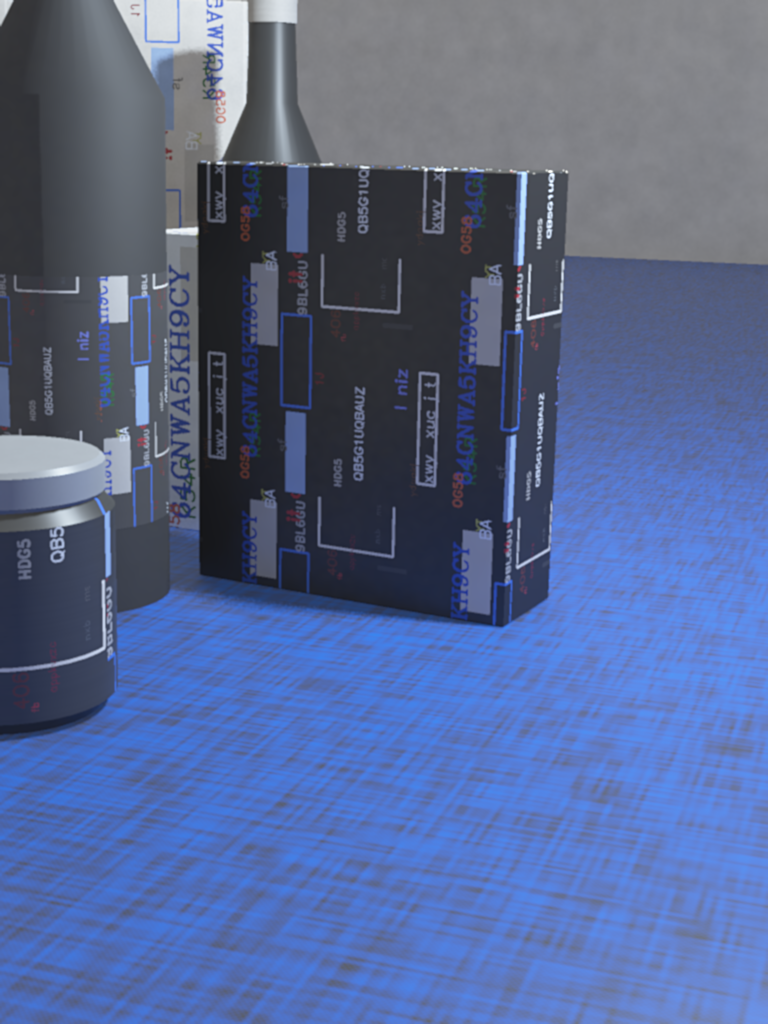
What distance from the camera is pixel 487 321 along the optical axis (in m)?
0.691

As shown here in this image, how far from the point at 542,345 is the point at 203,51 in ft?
1.420

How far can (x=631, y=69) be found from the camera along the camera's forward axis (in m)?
3.021

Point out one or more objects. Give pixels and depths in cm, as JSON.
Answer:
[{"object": "box", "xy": [380, 381], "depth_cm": 72.2}]

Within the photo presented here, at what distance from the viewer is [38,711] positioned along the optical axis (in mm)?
573

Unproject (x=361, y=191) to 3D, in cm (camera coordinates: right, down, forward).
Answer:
(-1.0, -14.5, 70.7)

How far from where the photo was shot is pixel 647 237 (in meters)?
3.079

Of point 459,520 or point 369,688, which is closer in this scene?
point 369,688

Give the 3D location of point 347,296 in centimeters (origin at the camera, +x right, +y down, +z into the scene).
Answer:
(-1.7, -9.9, 72.1)

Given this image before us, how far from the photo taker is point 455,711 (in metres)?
0.611

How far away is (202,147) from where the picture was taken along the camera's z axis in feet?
3.427

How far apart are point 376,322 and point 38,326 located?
151 mm

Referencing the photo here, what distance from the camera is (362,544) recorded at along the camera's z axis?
0.743 m

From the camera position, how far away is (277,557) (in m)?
0.767

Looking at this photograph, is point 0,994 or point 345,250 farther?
point 345,250

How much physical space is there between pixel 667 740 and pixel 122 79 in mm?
363

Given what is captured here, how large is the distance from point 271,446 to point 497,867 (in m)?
0.323

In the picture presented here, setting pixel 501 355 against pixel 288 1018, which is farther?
pixel 501 355
